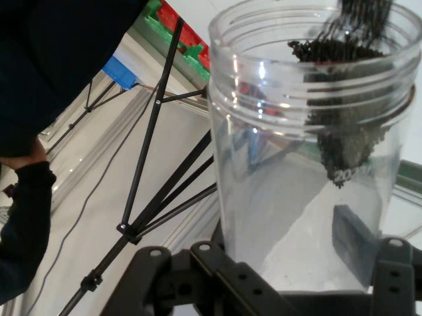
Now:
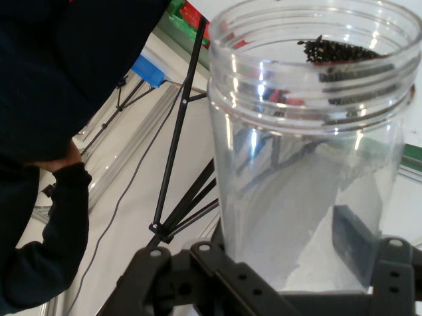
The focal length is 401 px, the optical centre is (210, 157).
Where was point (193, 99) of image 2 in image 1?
[167, 100]
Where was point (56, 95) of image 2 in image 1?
[25, 88]
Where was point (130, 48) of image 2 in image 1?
[105, 46]
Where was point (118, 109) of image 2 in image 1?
[87, 110]
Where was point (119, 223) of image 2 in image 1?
[82, 226]
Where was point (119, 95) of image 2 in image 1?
[88, 96]
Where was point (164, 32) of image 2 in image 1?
[139, 34]
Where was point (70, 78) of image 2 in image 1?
[41, 71]
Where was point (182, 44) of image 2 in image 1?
[157, 47]
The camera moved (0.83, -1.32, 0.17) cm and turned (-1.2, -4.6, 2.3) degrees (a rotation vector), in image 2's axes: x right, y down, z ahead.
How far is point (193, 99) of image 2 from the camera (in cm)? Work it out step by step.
Same point in image 1: (167, 100)
Lens distortion: small
With the camera's turn undone = (167, 100) rotated by (1.2, 4.6, -2.3) degrees = (197, 93)
Disparity in y = 93 - 99 = -6 px, too small to triangulate
Depth by eye ≈ 92.1 cm
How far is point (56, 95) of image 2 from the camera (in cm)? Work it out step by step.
Same point in image 1: (25, 88)
Lens distortion: small
With the camera's turn undone = (25, 88) rotated by (1.2, 4.6, -2.3) degrees = (59, 88)
Disparity in y = 88 - 95 = -7 px, too small to triangulate
Depth by eye ≈ 86.9 cm
